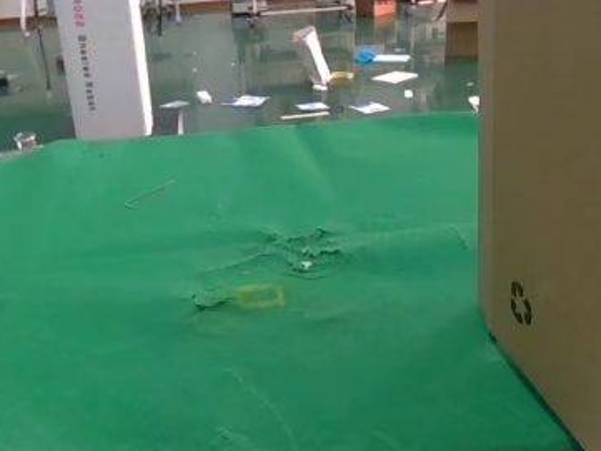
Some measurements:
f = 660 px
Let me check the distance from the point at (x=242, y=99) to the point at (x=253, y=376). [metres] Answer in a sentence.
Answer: It comes to 3.38 m.
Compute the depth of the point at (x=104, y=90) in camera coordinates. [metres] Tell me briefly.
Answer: Estimated at 2.77 m.
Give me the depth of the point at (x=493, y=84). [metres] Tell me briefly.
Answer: About 0.38 m.
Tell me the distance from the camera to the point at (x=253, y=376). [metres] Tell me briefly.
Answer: Roughly 0.43 m from the viewpoint.
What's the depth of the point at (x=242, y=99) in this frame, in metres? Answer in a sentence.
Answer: It's roughly 3.69 m from the lens.
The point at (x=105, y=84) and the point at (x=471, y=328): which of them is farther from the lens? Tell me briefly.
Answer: The point at (x=105, y=84).
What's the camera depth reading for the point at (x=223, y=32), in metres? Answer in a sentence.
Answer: It's 5.43 m away.
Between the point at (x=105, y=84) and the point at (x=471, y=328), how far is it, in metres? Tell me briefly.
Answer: Roughly 2.57 m.
